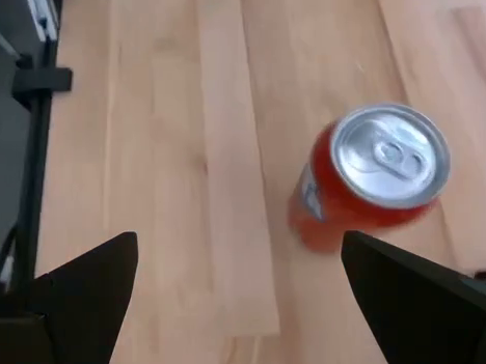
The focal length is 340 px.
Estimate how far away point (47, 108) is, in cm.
32.9
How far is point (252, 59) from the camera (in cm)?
32.7
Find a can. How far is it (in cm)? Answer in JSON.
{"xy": [373, 179], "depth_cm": 15.7}
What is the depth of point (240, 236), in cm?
27.3
